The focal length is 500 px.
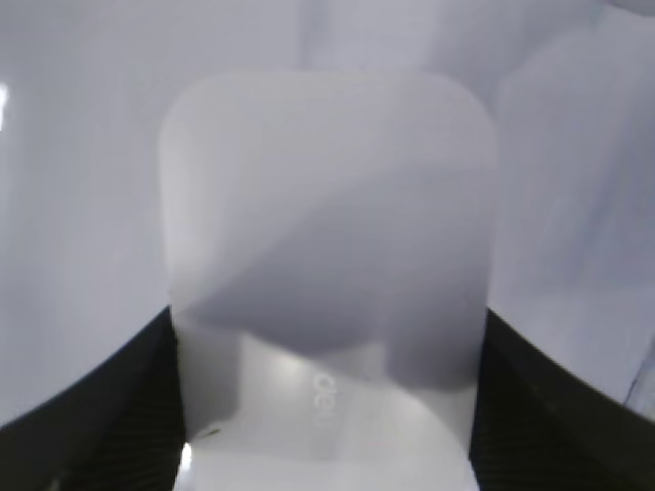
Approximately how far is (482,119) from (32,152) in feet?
0.578

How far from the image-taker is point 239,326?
0.099 metres

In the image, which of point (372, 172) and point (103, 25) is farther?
point (103, 25)

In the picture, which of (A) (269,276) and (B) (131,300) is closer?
(A) (269,276)

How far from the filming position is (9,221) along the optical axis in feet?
0.679

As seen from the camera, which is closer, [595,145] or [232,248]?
[232,248]

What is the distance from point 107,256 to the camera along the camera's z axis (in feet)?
0.687

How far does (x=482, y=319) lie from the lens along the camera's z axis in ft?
0.325

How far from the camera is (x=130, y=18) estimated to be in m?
0.185

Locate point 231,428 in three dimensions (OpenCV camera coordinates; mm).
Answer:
(-21, 42, 106)

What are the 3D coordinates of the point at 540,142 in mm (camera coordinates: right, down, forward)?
(83, -33, 198)

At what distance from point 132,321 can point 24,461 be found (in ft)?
0.532

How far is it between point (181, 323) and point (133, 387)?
0.021m

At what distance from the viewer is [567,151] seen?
0.199 m

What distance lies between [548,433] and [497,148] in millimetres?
141

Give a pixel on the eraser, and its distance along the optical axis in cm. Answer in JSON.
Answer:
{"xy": [328, 235], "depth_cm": 9.3}

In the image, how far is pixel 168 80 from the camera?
19.1cm

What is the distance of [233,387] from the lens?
103 mm
